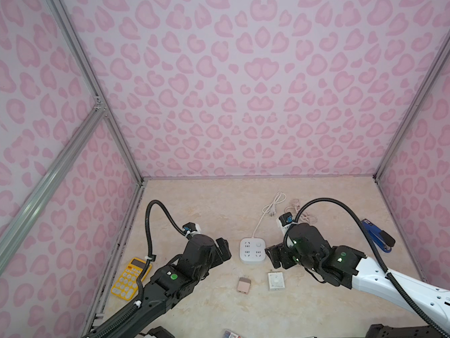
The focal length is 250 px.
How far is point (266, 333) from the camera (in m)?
0.80
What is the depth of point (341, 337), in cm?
79.8
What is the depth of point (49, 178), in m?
0.69
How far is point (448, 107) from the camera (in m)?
0.85
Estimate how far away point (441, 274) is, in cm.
89.0
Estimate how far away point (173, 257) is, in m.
0.61
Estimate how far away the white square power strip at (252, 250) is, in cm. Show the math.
Real size ≈ 10.5 cm
Opposite edges: (252, 236), (252, 263)
Size in pixels = 263 - 236 = 27 px
Depth = focal length * real size / size in pixels = 250 * 10.5 / 27 = 97.2 cm
